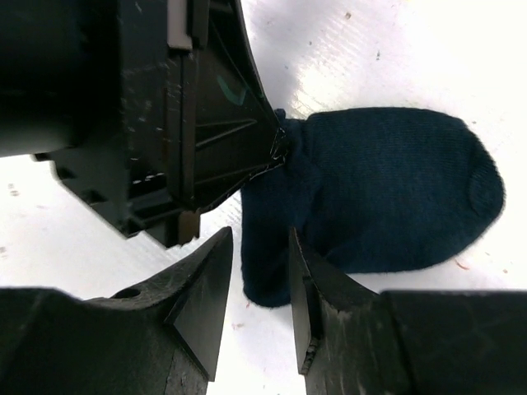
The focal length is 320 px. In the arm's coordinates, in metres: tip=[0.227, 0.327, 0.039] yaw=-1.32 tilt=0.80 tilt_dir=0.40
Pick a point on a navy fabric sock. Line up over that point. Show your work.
Navy fabric sock: pixel (389, 189)
Going straight down, the gripper lands at: (265, 229)
Offset right in the picture ≈ 0.061 m
Offset up in the picture ≈ 0.021 m
Picture right, in the arm's axes = (cos(yaw), sin(yaw)) = (cos(-1.32), sin(-1.32)) = (0.248, -0.969)
Picture up, in the arm's axes = (-sin(yaw), cos(yaw)) = (0.969, 0.248)
Move = offset right × picture right + offset up × picture up = 0.061 × (0.248, -0.969) + 0.021 × (0.969, 0.248) = (0.035, -0.054) m
Target = tip + move = (0.227, 0.327) + (0.035, -0.054) = (0.262, 0.273) m
Length of the move = √(0.035² + (-0.054)²) = 0.064 m
Lined up to begin with (within 0.02 m)? 0.064 ≥ 0.02, so no
